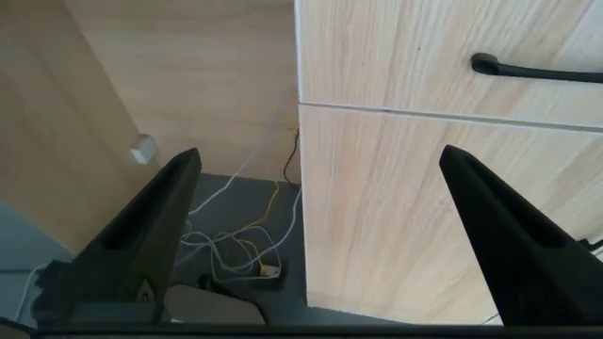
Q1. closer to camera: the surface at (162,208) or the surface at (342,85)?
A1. surface at (162,208)

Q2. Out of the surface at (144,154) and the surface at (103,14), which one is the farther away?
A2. surface at (144,154)

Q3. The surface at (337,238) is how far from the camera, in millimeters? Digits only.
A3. 652

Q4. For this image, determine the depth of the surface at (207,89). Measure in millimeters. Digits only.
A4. 979

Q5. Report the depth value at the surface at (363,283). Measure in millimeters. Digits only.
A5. 823

